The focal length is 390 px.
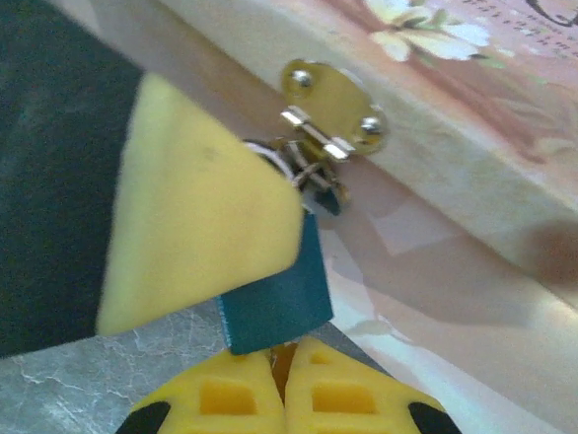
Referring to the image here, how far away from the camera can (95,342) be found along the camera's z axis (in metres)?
0.204

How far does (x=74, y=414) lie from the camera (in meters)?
0.196

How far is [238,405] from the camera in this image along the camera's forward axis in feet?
0.242

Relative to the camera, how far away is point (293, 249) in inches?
2.89

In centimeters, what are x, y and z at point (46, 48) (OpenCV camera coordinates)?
(-2.9, -2.0, 4.5)

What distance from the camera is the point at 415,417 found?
0.199ft

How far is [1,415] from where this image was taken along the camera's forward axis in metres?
0.198

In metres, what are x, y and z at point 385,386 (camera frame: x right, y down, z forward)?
(0.018, 0.031, 0.070)

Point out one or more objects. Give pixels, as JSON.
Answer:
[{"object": "floral box", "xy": [463, 100]}]

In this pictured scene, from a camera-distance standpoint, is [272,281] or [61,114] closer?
[61,114]

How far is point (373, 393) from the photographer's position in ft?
0.227

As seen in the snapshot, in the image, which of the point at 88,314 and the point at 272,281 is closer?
the point at 88,314

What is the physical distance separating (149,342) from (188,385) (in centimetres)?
14.7

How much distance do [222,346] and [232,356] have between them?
126 mm

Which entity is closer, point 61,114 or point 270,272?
point 61,114

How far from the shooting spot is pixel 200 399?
6.8 centimetres

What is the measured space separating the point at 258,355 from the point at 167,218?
0.138 ft
